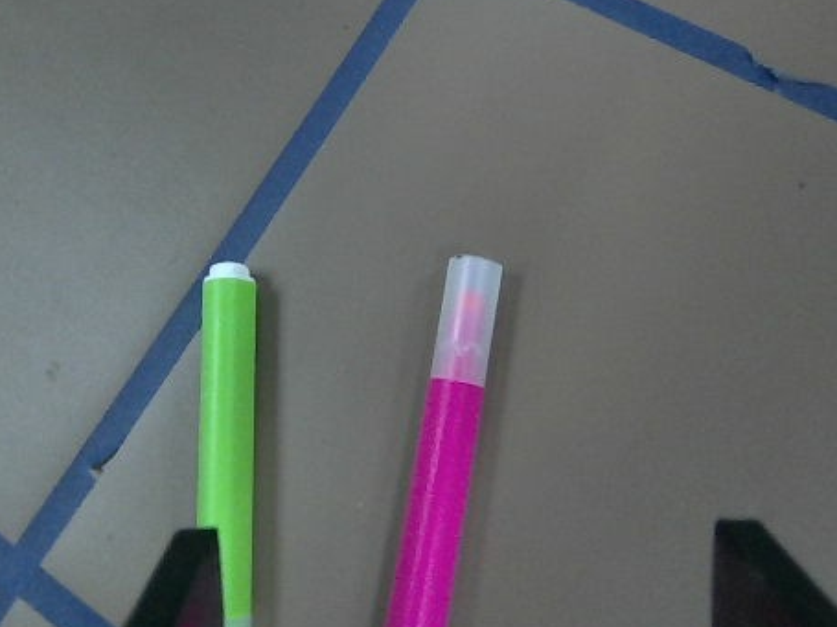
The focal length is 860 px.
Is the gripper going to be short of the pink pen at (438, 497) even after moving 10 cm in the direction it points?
no

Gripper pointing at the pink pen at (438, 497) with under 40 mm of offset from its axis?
yes

